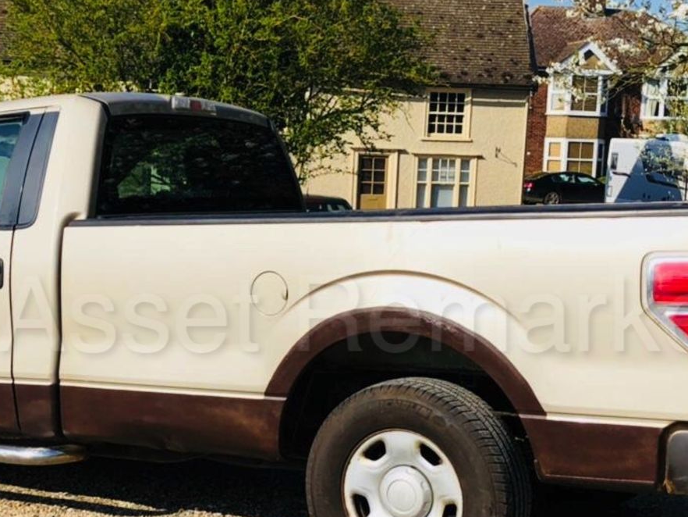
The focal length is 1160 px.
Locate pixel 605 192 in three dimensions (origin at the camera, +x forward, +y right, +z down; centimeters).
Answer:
(3404, 751, -188)

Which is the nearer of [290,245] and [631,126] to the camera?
[290,245]

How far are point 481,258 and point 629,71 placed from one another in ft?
30.3

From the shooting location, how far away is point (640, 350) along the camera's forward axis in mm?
3956

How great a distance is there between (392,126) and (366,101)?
17.7 meters

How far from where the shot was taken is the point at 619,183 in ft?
100.0

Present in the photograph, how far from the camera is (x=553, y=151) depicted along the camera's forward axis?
5054 cm

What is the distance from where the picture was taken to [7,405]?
5.18 meters

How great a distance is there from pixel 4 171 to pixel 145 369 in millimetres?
1263

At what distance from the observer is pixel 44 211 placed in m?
5.13

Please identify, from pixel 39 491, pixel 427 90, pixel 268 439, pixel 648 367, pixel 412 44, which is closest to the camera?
pixel 648 367

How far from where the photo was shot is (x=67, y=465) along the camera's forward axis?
618cm

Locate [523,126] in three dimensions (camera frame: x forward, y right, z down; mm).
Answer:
(38460, 5829, -4293)

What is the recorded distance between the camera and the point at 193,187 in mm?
5800

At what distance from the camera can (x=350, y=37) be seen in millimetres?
19052

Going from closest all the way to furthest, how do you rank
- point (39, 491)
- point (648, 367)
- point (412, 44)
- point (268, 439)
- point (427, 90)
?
point (648, 367) → point (268, 439) → point (39, 491) → point (412, 44) → point (427, 90)

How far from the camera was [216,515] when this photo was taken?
5574 mm

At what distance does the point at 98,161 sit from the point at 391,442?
1.92 m

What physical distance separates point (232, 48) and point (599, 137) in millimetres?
34735

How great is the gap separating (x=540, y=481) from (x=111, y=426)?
1865 mm

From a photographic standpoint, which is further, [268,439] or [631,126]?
[631,126]

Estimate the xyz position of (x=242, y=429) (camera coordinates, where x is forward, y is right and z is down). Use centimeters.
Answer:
(472, -42, 70)
